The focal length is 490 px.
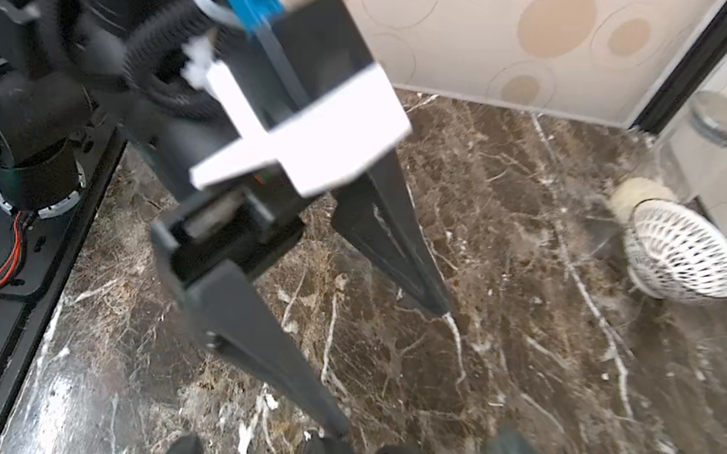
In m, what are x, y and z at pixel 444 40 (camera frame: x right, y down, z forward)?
(0.113, -0.249, 0.678)

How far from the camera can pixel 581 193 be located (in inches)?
24.24

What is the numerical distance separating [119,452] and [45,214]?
0.199 meters

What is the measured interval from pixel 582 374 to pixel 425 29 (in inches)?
17.48

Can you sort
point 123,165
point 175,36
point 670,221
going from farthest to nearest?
1. point 670,221
2. point 123,165
3. point 175,36

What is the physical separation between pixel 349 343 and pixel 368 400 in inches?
1.80

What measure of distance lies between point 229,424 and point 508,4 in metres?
0.575

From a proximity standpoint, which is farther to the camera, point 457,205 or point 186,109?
point 457,205

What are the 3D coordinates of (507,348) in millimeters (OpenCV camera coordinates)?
(130, 101, 464)

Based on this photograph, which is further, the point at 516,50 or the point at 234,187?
the point at 516,50

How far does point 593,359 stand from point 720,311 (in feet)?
0.621

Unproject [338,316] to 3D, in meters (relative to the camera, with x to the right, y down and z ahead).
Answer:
(-0.024, 0.072, 0.443)

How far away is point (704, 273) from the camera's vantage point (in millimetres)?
537

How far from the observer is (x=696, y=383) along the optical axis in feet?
1.612

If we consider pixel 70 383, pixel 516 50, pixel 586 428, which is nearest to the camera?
pixel 70 383

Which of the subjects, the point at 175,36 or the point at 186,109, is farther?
the point at 186,109

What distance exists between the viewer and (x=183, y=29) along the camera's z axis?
160 millimetres

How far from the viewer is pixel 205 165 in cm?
18.4

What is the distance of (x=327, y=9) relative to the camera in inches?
5.11

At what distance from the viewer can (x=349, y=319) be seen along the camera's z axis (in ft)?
1.452

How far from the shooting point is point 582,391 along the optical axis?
458mm

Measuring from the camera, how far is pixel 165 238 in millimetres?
180

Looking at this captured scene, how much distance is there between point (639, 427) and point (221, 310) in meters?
0.422
